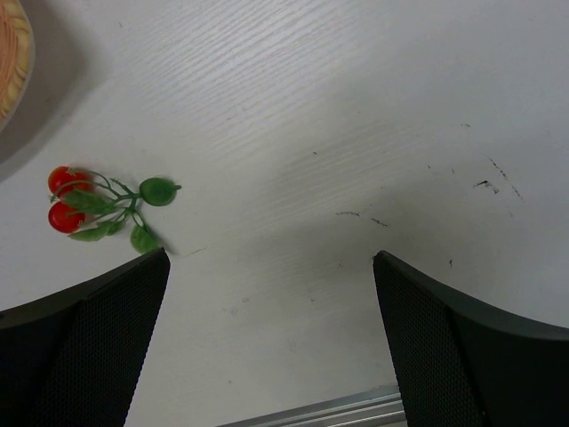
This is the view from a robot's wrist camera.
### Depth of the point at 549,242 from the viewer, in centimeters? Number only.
21.6

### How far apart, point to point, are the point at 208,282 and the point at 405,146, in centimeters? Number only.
17.0

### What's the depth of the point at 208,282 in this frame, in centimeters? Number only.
26.5

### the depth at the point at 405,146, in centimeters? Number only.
21.4

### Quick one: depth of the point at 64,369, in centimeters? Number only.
8.1

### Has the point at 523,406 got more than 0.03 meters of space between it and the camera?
yes

